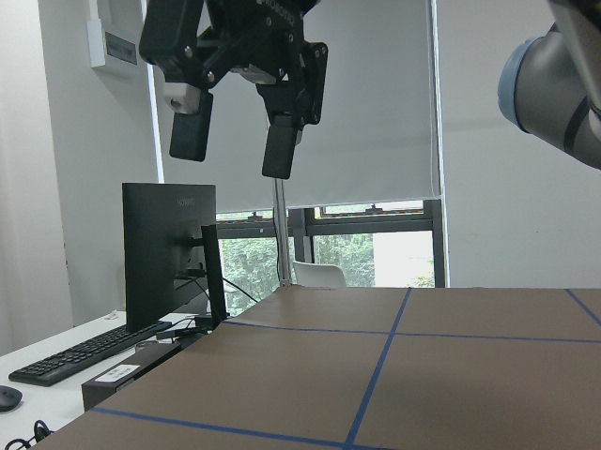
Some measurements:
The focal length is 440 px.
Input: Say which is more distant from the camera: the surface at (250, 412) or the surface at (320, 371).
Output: the surface at (320, 371)
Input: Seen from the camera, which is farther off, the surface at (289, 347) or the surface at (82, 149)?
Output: The surface at (82, 149), I'd say.
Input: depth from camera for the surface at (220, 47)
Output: 0.277 m.
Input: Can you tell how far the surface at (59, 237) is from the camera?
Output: The camera is 2.036 m from the surface at (59, 237).
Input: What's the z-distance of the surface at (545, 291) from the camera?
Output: 1.115 m or so.
